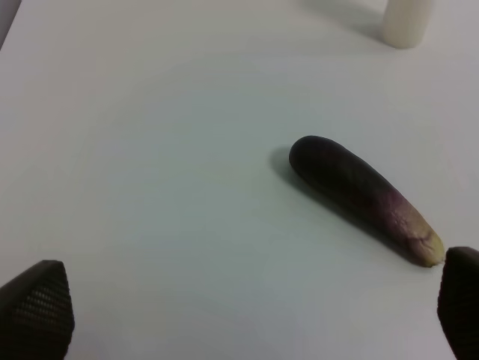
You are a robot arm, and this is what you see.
Quick one: depth of the eggplant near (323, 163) (centimeters)?
39.3 centimetres
Does the eggplant lie on the left-hand or right-hand side of the gripper?
right
